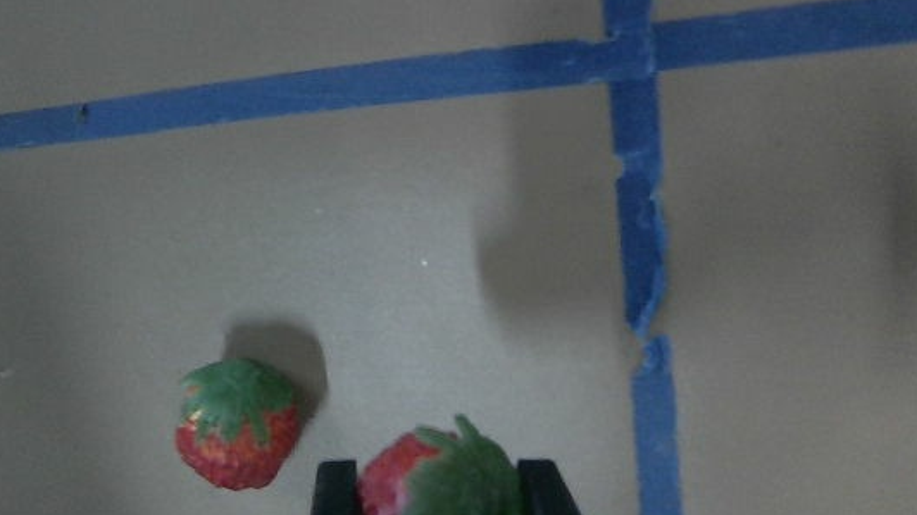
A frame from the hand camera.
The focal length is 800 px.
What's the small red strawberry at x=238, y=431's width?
It measures about 3.0 cm.
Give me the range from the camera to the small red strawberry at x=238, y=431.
19.6 cm, roughly.
